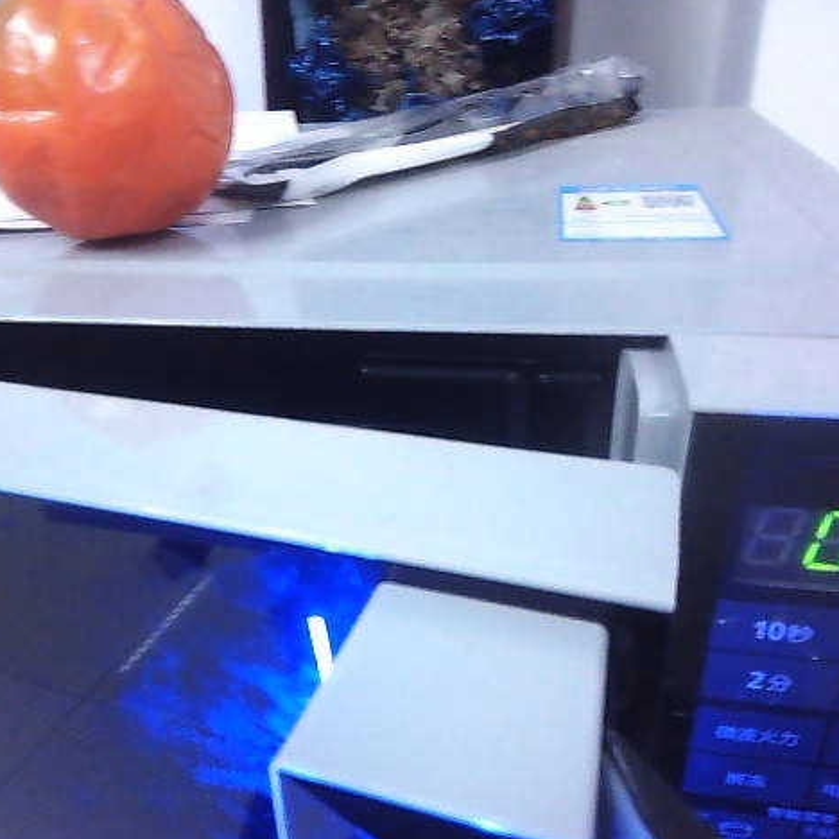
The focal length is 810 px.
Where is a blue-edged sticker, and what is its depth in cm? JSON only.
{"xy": [642, 212], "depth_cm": 26.8}
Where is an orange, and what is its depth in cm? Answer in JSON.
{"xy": [97, 113], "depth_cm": 21.7}
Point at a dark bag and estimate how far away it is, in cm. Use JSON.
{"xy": [447, 122], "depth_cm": 35.3}
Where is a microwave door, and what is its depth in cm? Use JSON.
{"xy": [216, 470], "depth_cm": 14.5}
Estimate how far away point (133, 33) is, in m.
0.217
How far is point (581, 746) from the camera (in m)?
0.088
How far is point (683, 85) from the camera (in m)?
0.633
